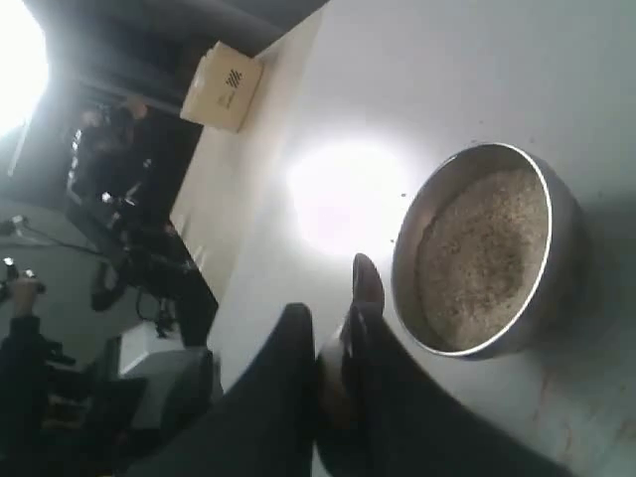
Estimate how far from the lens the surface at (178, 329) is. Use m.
About 1.826 metres from the camera.
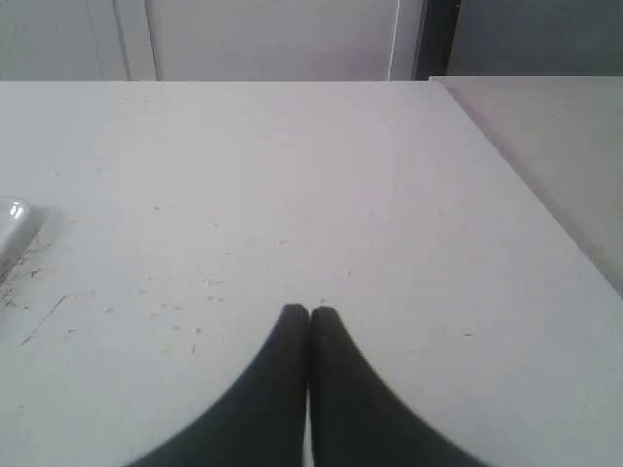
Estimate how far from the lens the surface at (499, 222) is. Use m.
About 0.308 metres from the camera.
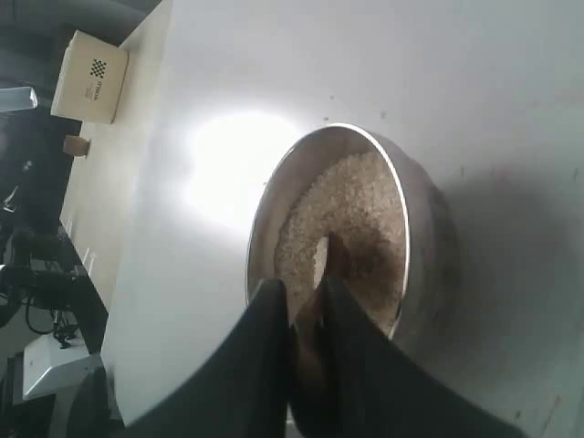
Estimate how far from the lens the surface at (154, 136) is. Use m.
About 0.904 metres from the camera.
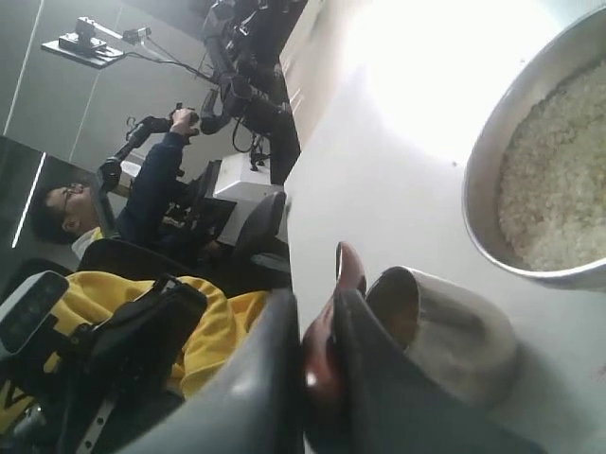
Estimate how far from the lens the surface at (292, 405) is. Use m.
About 0.096 metres from the camera.
